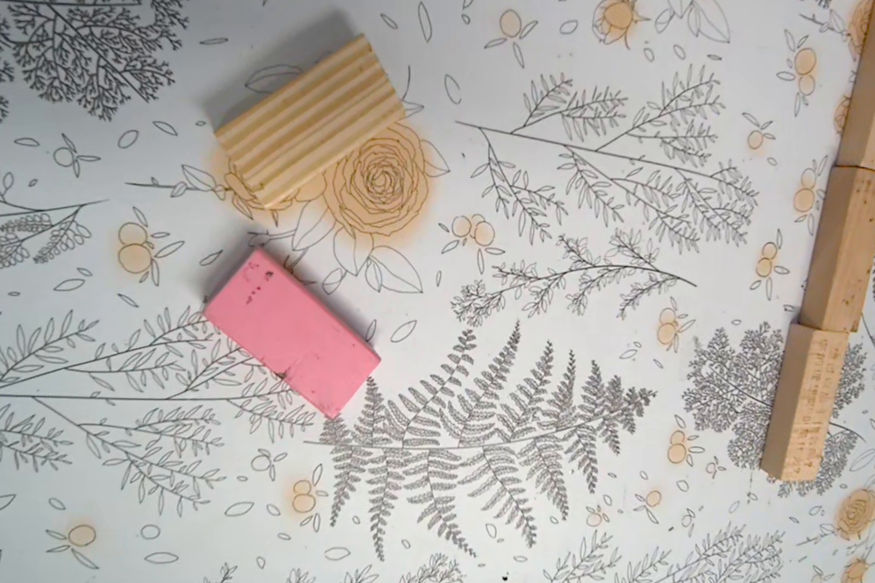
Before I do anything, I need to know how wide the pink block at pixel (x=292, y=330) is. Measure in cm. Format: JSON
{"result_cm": 3.1}
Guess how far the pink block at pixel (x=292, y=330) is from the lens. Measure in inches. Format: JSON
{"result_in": 8.3}
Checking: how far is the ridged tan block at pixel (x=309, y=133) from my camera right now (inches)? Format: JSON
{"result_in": 8.0}
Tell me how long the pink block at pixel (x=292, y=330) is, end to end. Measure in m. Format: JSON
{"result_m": 0.061}
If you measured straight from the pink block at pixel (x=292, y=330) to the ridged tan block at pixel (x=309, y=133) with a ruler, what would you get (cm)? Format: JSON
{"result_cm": 6.5}
